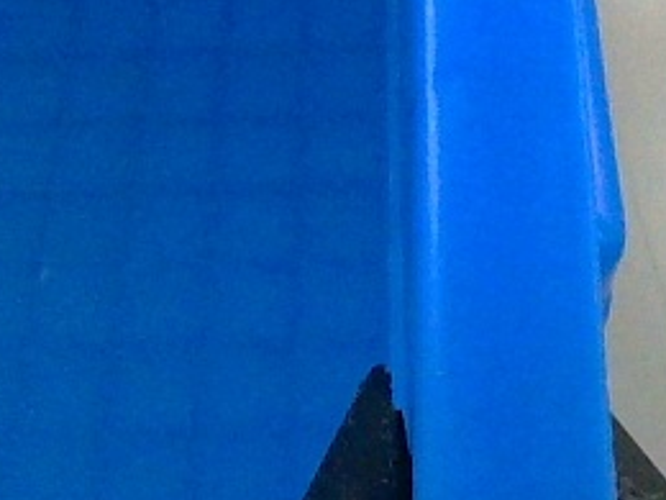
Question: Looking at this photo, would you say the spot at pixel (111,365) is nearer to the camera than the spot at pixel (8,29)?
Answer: Yes

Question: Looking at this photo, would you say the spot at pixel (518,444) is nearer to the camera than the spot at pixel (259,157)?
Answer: Yes

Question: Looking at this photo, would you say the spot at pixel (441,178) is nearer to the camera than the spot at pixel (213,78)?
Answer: Yes

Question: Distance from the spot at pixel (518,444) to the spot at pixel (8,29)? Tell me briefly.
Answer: Between the spot at pixel (8,29) and the spot at pixel (518,444), the distance is 9.6 inches.

